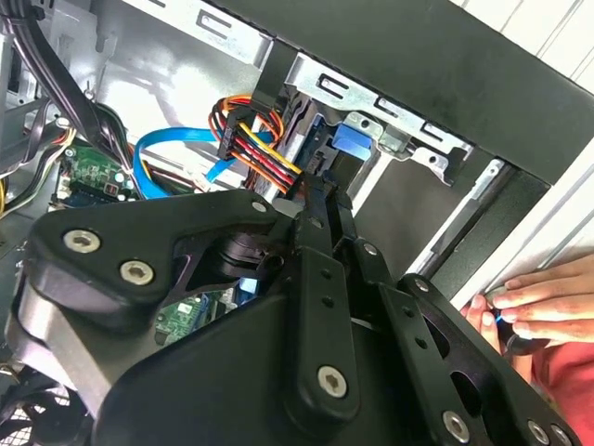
- Am I right that the spot at (x=43, y=143) is closer to the camera than the spot at (x=381, y=71), or not?
- No
- Am I right that the spot at (x=89, y=262) is closer to the camera than the spot at (x=454, y=57), or not?
- Yes
- Am I right that the spot at (x=201, y=245) is closer to the camera than the spot at (x=325, y=42), or not?
- Yes
